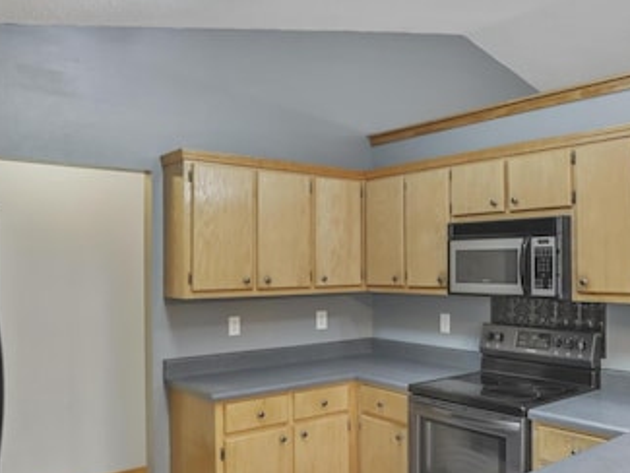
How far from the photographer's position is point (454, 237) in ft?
11.2

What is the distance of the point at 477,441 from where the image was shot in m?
2.81

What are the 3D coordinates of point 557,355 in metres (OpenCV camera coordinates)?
(1.23, 0.60, 3.02)

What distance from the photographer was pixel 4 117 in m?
3.40

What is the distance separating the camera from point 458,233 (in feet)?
11.1

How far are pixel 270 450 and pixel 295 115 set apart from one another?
83.0 inches

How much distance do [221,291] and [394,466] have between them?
1.34 metres

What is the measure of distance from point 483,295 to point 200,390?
1.56 metres

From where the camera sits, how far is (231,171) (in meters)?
3.66

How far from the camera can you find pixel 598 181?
2.67 meters

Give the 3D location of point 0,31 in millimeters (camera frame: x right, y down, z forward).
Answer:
(-1428, -942, 3388)

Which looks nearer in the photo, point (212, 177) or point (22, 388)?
point (212, 177)

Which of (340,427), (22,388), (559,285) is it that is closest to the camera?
(559,285)

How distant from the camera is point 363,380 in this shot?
356cm

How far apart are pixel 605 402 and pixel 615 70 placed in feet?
10.6

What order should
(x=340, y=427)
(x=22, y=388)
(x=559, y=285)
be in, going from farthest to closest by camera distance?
(x=22, y=388), (x=340, y=427), (x=559, y=285)

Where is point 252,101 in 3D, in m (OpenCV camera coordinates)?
(-0.35, -0.82, 4.10)

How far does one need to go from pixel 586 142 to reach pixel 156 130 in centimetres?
234

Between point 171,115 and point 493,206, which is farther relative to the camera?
point 171,115

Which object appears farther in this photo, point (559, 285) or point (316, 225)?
point (316, 225)

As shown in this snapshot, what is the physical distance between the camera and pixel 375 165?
453 cm

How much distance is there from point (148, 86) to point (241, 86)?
551mm

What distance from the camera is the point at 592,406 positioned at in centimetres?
254
